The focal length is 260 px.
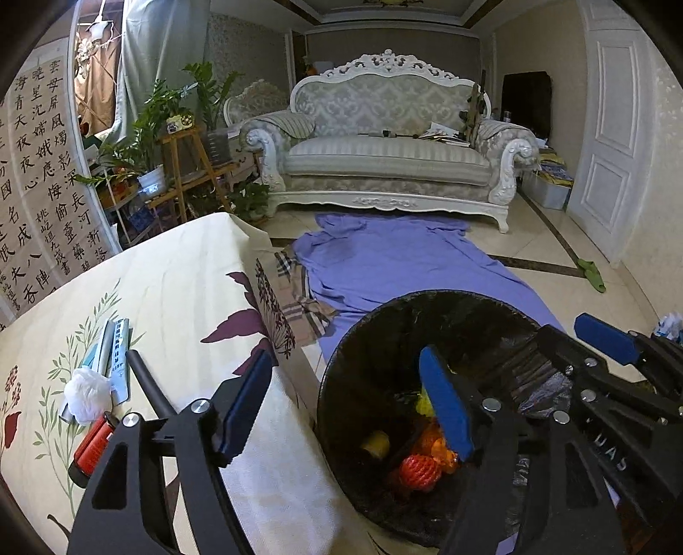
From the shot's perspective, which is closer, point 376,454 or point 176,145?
point 376,454

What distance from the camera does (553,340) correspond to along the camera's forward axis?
0.360 ft

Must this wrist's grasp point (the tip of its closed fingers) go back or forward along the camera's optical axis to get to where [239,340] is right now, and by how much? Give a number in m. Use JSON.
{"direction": "forward", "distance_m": 0.046}

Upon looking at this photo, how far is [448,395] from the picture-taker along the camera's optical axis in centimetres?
8.1

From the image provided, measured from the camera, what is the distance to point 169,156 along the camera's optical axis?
0.998 metres

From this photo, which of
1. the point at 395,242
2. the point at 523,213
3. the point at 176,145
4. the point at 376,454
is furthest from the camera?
the point at 523,213

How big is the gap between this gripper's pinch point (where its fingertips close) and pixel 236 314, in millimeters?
110

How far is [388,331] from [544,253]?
1.598m

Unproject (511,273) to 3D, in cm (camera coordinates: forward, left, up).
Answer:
(115.1, -85.1, 6.7)

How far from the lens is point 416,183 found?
1429mm

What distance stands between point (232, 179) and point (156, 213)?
3.771 feet

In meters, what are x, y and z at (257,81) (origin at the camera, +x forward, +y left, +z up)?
(2.703, 1.239, 2.907)

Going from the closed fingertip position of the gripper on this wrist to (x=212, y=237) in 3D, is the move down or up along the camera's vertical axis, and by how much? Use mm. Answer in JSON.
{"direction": "up", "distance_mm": 98}

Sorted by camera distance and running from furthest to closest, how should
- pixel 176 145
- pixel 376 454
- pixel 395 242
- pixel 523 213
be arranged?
pixel 523 213
pixel 395 242
pixel 176 145
pixel 376 454

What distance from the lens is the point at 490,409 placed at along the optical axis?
0.219 ft

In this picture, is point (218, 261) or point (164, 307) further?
point (218, 261)

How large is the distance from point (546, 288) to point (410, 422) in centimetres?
123.2

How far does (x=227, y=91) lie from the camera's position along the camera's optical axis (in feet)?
3.619

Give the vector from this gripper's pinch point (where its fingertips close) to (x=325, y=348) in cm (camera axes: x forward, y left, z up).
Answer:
(77.7, 7.1, -18.3)

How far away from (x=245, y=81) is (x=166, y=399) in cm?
396.7

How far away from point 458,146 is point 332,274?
1.088m

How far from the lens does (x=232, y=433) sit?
0.211ft

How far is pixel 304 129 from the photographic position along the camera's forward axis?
167.0 cm

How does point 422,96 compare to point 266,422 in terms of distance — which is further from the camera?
point 422,96

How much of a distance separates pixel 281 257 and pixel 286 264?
2.80 inches

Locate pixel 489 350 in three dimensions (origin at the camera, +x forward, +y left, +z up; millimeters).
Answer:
(297, -188, -83)

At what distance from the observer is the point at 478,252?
129.9 centimetres
